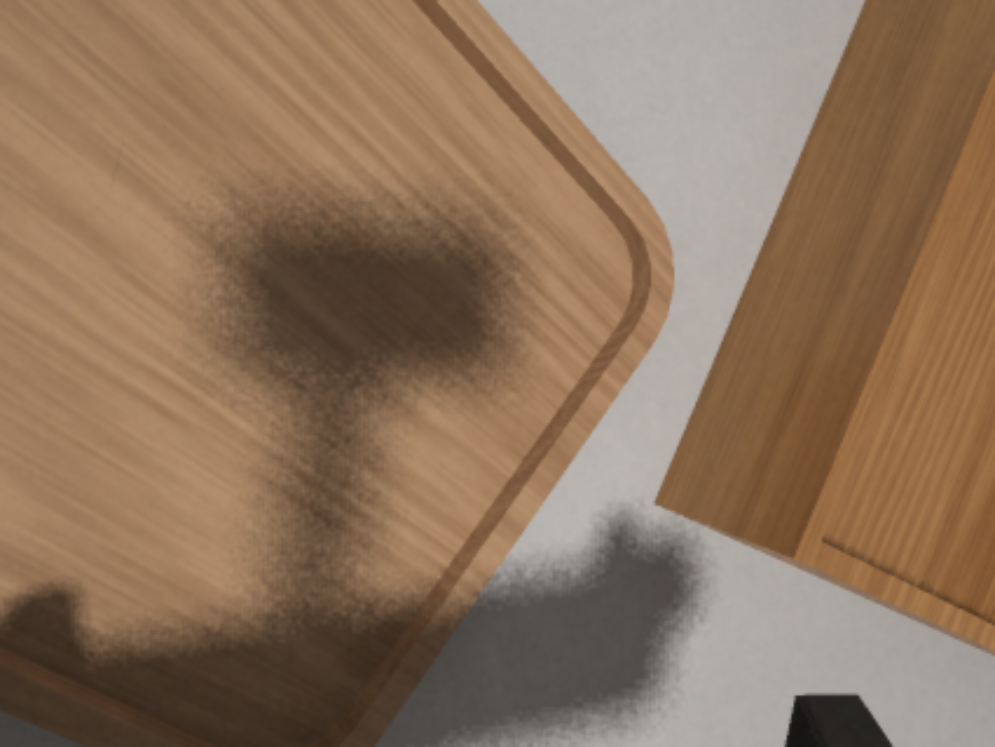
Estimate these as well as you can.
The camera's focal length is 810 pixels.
Give me the side offset to the tray @ (66, 284), measured from the fingertips. A rough figure will do.
0.06m to the left.
Which way and how far, horizontally and vertically, to line the fingers up with the spot at (591, 97)? A rough figure will do.
0.04m to the right, 0.07m up.
I want to know how far the tray @ (66, 284) is from the camera. A rough figure will do.
0.14m.
How much does the wrist need to advance for the fingertips to be even with the spot at (591, 97)? A rough figure will do.
0.12m.
vertical offset of the tray @ (66, 284) from the tool axis in the end effector's frame? A rough figure will do.
0.04m up.
